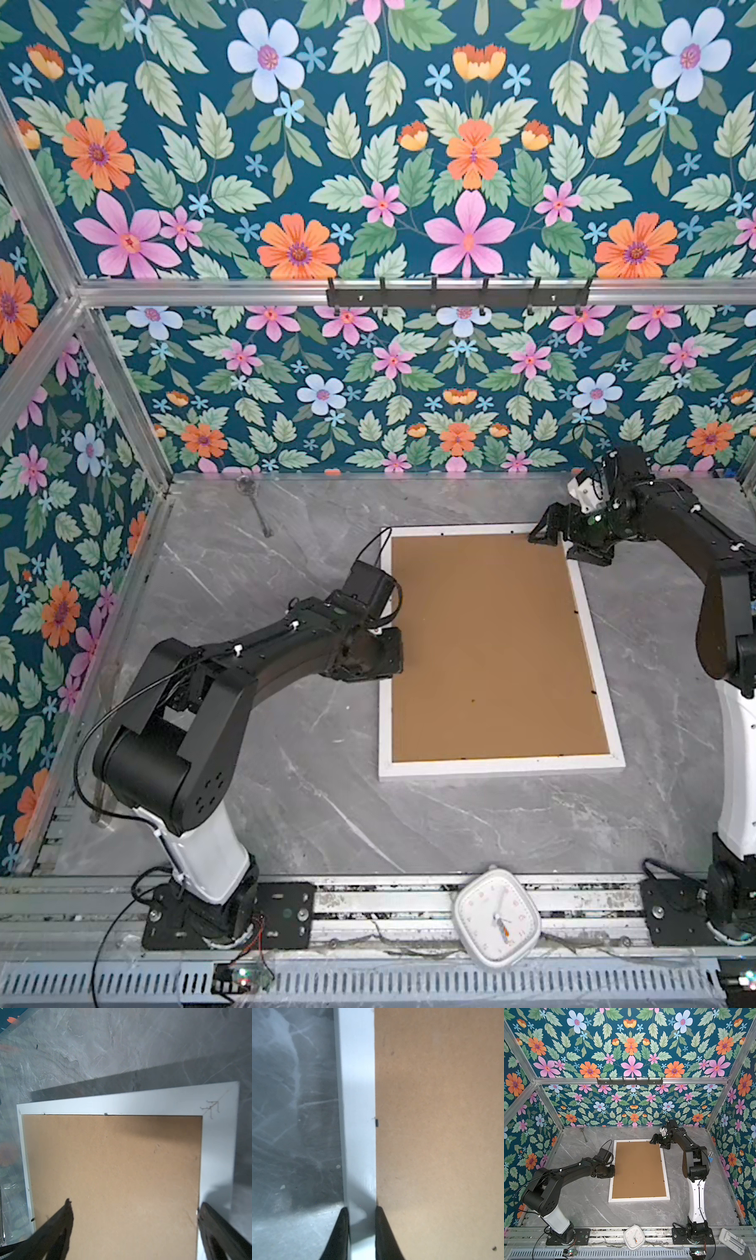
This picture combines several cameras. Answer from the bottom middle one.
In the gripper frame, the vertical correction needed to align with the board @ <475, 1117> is 54 millimetres up.
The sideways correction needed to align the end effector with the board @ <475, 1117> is 81 millimetres right.
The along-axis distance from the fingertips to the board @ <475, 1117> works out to 32 millimetres.
